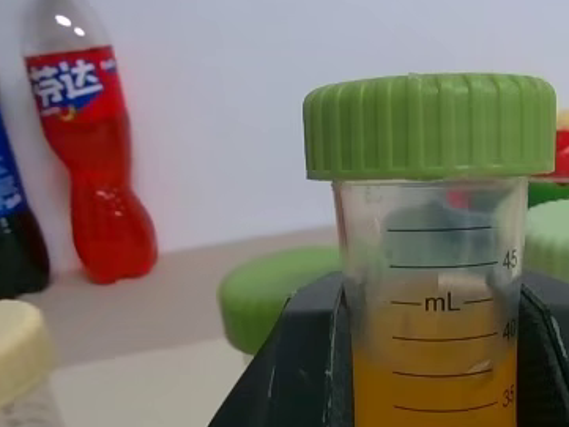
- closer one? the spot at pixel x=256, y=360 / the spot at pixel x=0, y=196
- the spot at pixel x=256, y=360
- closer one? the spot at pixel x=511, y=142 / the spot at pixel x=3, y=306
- the spot at pixel x=511, y=142
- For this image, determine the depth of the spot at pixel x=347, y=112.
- 0.080 m
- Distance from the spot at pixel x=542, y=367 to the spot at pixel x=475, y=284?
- 0.014 m
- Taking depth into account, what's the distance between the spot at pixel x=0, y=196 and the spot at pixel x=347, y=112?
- 0.464 m
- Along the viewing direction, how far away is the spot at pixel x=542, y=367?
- 0.072 m
